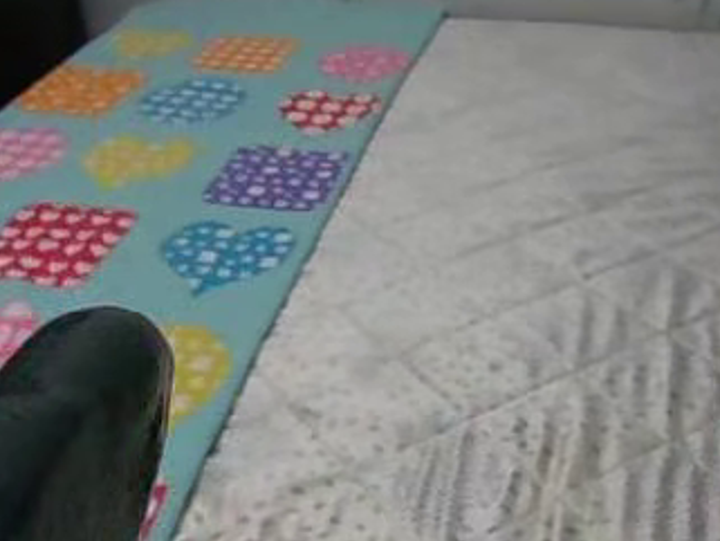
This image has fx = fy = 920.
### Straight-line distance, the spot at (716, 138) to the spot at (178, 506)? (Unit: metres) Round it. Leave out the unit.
0.77

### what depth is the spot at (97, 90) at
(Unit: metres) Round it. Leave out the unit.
1.20

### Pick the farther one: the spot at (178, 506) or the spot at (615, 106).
spot at (615, 106)

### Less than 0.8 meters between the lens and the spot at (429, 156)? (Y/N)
N

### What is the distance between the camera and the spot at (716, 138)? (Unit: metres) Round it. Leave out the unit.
1.06

